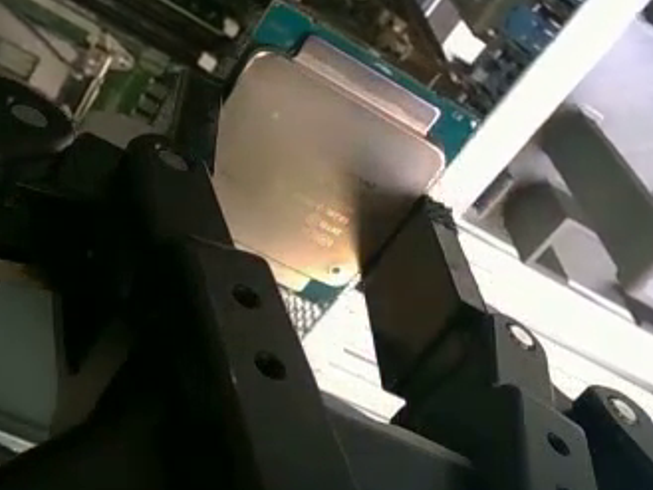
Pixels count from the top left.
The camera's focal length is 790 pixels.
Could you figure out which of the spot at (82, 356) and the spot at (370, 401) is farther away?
the spot at (370, 401)
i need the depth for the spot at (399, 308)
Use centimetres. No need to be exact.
14 cm
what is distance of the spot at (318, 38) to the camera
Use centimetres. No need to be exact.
13 cm
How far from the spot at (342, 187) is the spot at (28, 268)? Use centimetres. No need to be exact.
6 cm
